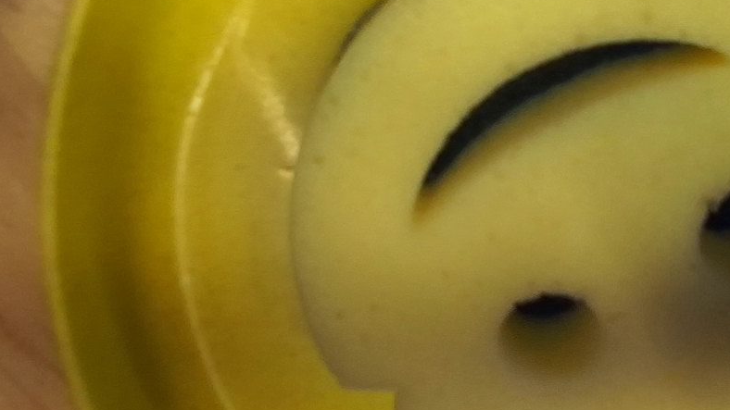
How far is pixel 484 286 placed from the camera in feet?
0.51

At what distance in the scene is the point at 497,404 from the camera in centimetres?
16.4

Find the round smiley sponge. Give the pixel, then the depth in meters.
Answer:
(600, 155), 0.144 meters

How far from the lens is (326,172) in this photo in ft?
0.48

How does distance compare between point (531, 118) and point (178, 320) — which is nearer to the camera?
point (531, 118)

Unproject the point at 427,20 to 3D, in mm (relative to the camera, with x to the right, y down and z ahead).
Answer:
(9, -26, 138)

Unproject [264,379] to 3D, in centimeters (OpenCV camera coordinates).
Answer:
(-2.0, 3.6, 20.5)

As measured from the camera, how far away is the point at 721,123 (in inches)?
5.52

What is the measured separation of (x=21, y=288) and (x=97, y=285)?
0.095ft

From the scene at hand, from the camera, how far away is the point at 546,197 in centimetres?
14.8

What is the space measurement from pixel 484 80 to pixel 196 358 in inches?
3.69

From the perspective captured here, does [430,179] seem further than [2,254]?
No

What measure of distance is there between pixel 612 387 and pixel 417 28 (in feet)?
0.23

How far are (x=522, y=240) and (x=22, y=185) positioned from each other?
99 mm

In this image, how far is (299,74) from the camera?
0.598 feet

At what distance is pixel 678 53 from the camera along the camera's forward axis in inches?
5.51

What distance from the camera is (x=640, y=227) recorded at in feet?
0.49
